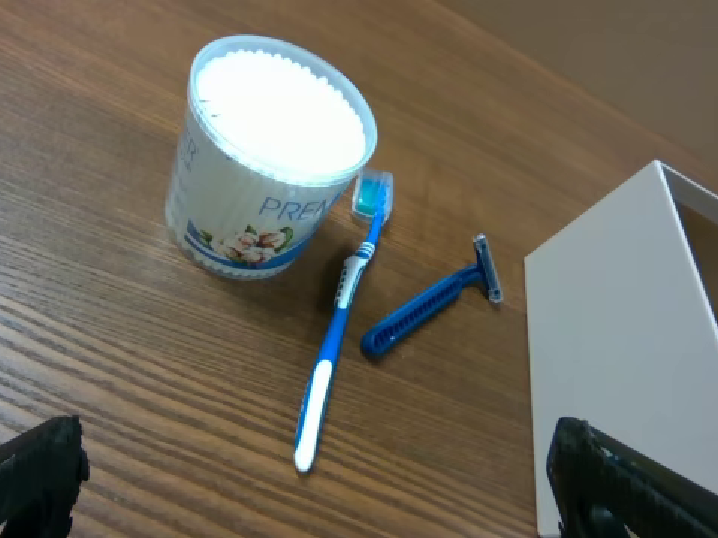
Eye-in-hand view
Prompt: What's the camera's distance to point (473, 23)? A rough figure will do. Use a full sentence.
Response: Point (473, 23) is at a depth of 0.55 m.

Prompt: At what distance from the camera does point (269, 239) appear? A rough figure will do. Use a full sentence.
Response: The camera is separated from point (269, 239) by 0.21 m.

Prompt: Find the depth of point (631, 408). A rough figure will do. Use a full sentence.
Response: The camera is separated from point (631, 408) by 0.22 m.

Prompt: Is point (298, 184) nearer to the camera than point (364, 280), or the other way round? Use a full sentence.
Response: Of point (364, 280) and point (298, 184), the lower depth value goes to point (298, 184).

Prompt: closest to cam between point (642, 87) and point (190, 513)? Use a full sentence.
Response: In this photo, of point (642, 87) and point (190, 513), the one closer to the camera is point (190, 513).

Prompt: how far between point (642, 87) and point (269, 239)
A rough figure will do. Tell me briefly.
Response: Straight-line distance, point (642, 87) to point (269, 239): 0.57 m.

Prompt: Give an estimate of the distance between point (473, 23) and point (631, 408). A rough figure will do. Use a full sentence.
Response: Going straight from point (473, 23) to point (631, 408) covers 0.47 m.

